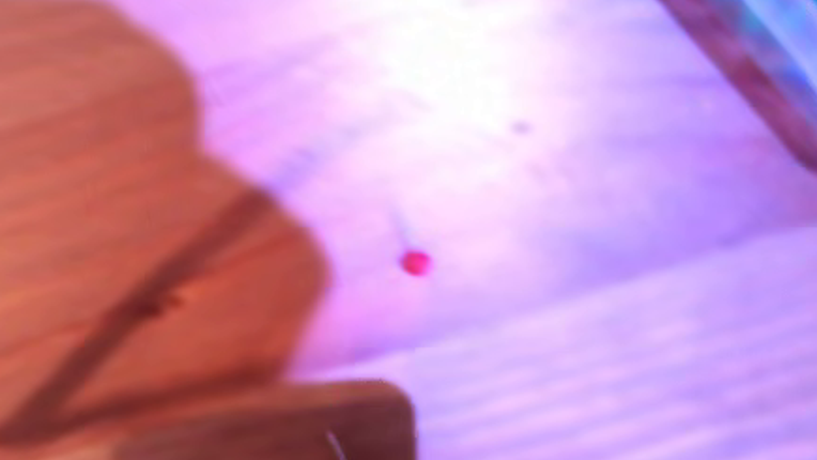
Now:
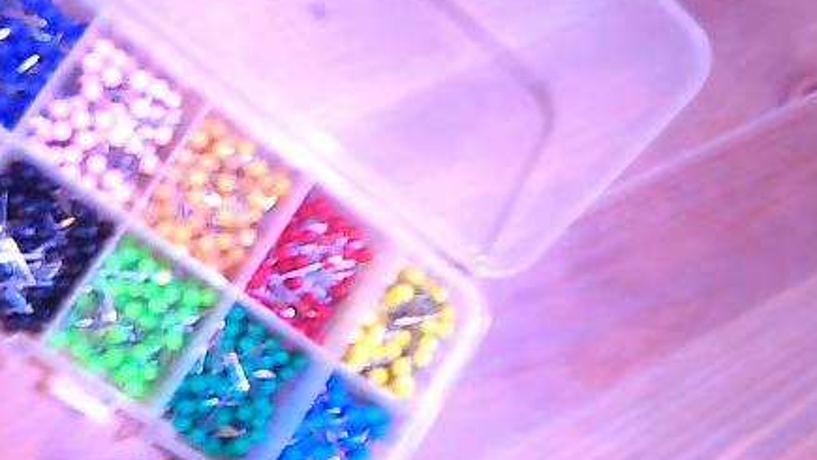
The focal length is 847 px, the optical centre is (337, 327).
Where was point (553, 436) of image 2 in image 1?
out of view
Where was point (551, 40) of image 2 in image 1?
out of view
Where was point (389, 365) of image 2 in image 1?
out of view
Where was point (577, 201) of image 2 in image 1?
out of view
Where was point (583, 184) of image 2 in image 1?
out of view
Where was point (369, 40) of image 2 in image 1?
out of view
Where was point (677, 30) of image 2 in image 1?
out of view
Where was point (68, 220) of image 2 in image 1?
out of view
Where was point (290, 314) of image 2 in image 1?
out of view
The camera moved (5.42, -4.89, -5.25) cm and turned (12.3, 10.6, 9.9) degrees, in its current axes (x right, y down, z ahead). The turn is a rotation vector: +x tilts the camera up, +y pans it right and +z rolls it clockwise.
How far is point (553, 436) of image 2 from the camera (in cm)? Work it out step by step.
Match in image 1: out of view, so can't triangulate
Depth: about 21.3 cm
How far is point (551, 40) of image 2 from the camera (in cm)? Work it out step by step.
Match in image 1: out of view, so can't triangulate
Depth: about 20.9 cm
